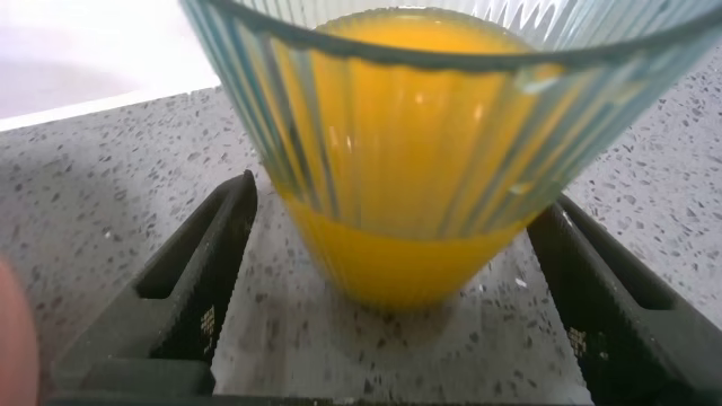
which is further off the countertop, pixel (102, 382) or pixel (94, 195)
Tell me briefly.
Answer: It's pixel (102, 382).
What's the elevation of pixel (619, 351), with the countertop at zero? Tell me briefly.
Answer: It's 4.6 centimetres up.
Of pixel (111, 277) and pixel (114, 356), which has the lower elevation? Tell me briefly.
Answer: Pixel (111, 277) is lower.
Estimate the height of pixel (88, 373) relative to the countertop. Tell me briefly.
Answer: It's 6.2 centimetres up.
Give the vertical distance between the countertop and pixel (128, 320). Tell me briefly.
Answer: Its height is 5.7 centimetres.
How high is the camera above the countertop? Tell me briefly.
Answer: The camera is at 12.7 centimetres.
